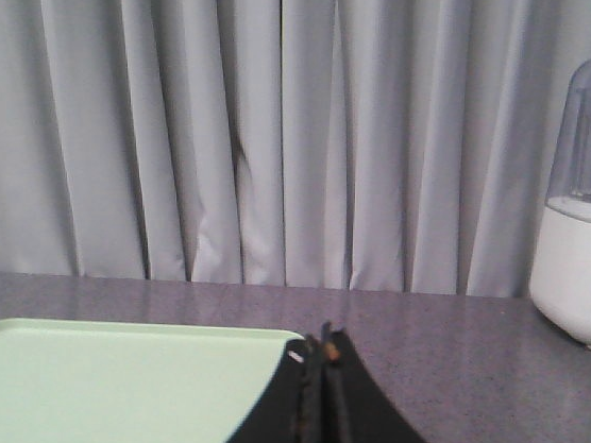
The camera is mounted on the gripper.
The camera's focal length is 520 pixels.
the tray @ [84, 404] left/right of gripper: left
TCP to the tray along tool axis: 11.7 in
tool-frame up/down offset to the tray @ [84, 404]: down 9.7 in
